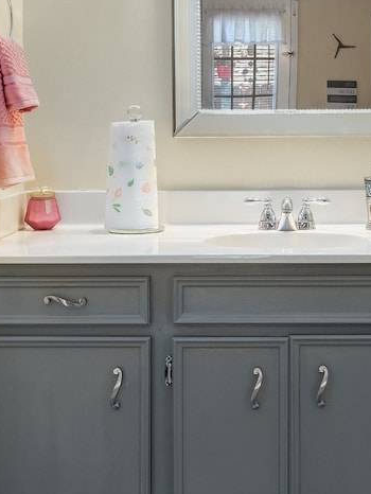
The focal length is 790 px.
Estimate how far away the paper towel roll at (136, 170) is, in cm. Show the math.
Edge pixels: (129, 108), (133, 234)
Real size ≈ 36.6 cm
Size in the image = √((133 - 129)² + (234 - 108)²) = 126 px
Distance = focal length × real size / size in the image = 790 × 36.6 / 126 = 229.5 cm
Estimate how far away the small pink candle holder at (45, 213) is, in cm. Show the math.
Edge pixels: (42, 189), (42, 231)
Real size ≈ 12.5 cm
Size in the image = 231 - 189 = 42 px
Distance = focal length × real size / size in the image = 790 × 12.5 / 42 = 235.1 cm
